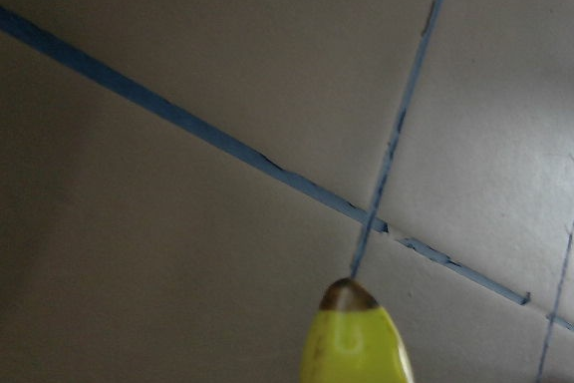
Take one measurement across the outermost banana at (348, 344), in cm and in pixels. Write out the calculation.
True span ≈ 2.7 cm
Endpoints: (306, 344), (402, 344)
Apparent span = 402 - 306 = 96 px
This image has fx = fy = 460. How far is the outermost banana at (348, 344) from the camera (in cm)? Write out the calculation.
Distance from the camera = focal length × true span / apparent span = 460 × 2.7 / 96 = 12.9 cm
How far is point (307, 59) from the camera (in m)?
0.32
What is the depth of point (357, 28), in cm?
34.5
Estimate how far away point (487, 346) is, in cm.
51.4
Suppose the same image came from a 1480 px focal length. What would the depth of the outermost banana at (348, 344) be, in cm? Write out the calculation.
Distance from the camera = focal length × true span / apparent span = 1480 × 2.7 / 96 = 41.6 cm
